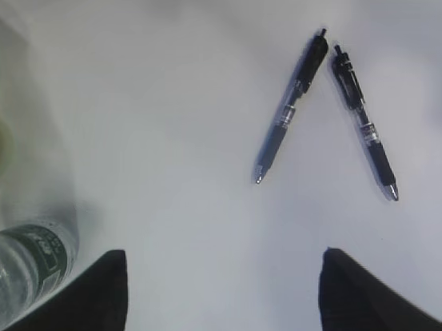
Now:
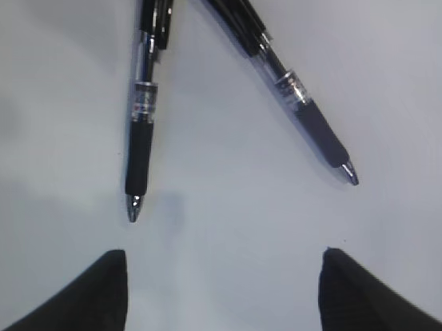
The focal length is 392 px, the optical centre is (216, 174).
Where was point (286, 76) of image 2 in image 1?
[369, 124]
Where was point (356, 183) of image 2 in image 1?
[397, 200]
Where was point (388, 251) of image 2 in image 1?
[408, 254]
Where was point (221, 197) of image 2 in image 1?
[311, 186]
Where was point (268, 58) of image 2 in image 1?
[361, 113]
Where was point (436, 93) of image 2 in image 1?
out of view
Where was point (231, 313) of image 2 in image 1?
[296, 266]
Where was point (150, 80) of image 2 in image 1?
[293, 106]
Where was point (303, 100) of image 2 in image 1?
[375, 140]
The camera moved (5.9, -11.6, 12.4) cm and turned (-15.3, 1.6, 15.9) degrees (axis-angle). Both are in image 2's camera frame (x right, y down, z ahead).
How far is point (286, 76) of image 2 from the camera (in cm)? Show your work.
In image 1: (369, 124)
Lens distortion: small
With the camera's turn undone = (369, 124) rotated by (15.3, -1.6, -15.9) degrees = (333, -30)
Disparity in y = -30 - 76 = -106 px
Pixels from centre = -30 - 174 = -204 px
Depth = (focal length · move down - pixels from centre · move ahead) / disparity = (392 · (-11.6) - (-204) · 12.4) / (-106) = (-4547.2 - (-2529.6)) / (-106) = -2017.6 / (-106) = 19.0 cm
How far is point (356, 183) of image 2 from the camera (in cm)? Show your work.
In image 1: (397, 200)
Lens distortion: small
With the camera's turn undone = (397, 200) rotated by (15.3, -1.6, -15.9) degrees = (376, 45)
Disparity in y = 45 - 183 = -138 px
Pixels from centre = 45 - 174 = -129 px
Depth = (focal length · move down - pixels from centre · move ahead) / disparity = (392 · (-11.6) - (-129) · 12.4) / (-138) = (-4547.2 - (-1599.6)) / (-138) = -2947.6 / (-138) = 21.4 cm
